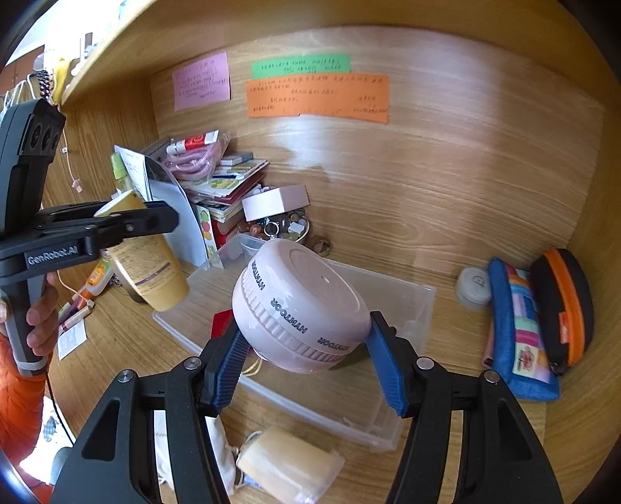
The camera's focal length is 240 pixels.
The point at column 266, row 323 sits 0.08 meters from the camera.
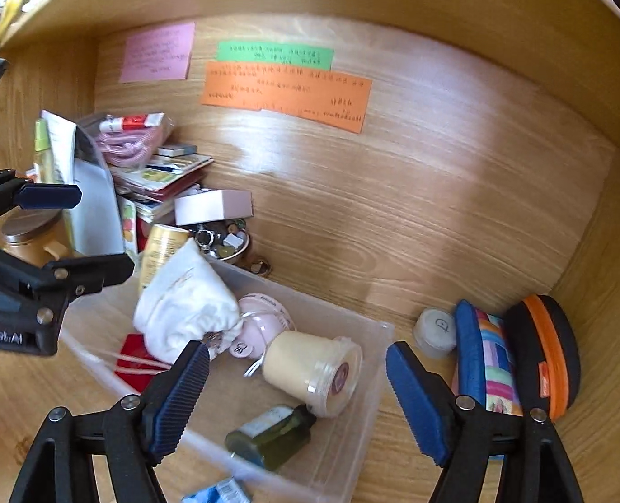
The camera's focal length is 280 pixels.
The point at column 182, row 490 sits 0.14 meters from the camera.
